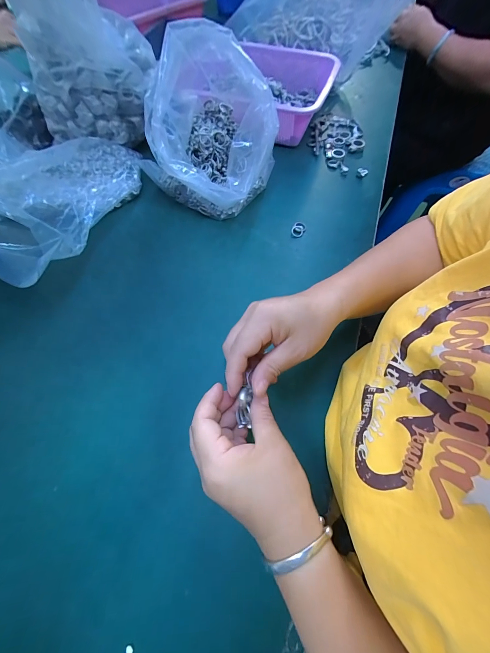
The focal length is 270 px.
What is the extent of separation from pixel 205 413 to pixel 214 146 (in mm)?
418

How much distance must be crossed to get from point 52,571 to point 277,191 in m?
0.579

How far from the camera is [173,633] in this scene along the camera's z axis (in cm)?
23.6

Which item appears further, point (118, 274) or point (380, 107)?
point (380, 107)

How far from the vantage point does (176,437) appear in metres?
0.306

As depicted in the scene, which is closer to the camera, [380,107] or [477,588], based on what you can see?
[477,588]

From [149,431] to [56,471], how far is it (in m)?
0.101

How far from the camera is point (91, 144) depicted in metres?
0.476

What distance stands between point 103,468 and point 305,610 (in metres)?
0.228

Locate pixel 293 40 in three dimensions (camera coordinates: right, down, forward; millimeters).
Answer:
(96, -569, 534)

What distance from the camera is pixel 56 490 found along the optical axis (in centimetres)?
27.9

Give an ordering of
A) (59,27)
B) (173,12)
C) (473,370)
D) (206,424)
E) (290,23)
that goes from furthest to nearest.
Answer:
(173,12) > (290,23) > (59,27) > (206,424) > (473,370)

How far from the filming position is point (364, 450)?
190mm

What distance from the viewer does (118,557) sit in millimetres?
255

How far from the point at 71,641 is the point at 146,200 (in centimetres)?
56.6

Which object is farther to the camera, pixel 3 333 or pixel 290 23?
pixel 290 23

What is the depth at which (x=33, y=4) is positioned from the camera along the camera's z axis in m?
0.350

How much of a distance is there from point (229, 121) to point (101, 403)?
1.567 feet

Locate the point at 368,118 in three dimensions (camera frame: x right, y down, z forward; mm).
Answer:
(253, -428, 552)

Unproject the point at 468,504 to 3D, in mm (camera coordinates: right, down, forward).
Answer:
(103, 82, 124)

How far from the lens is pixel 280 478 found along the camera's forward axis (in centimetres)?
18.5

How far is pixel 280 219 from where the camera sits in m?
0.454

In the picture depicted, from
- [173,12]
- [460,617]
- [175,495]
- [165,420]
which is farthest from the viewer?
[173,12]
